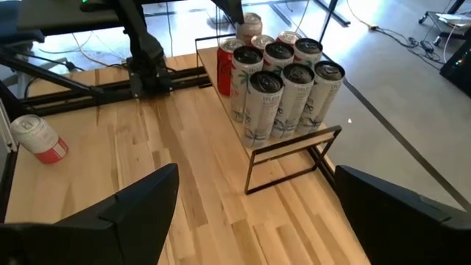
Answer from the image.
So is the silver can at (329, 71) left of the fingers, or right of them? Answer: right
Determine whether the gripper is lined up with the canned beverage at (266, 85) to a tolerance of 0.7 in. Answer: nope
How far does the hand have to reach forward to get level with the silver can at (329, 71)? Use inches. Leave out the unit. Answer: 13.1
What's the forward offset of the canned beverage at (266, 85) from the fingertips along the tool axis? Use inches. Leave out the unit. Answer: 11.3
